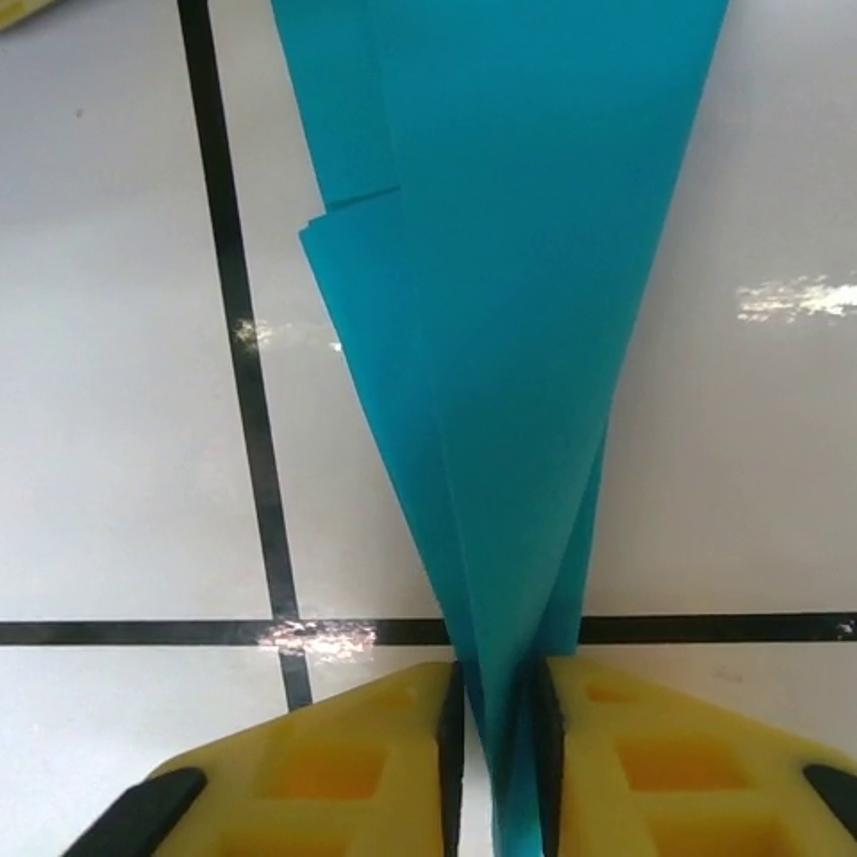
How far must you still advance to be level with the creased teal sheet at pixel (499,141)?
1.1 centimetres
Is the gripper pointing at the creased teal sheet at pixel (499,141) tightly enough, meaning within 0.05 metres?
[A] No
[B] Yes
A
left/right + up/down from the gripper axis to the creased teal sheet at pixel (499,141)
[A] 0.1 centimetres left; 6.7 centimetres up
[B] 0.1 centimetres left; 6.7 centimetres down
A
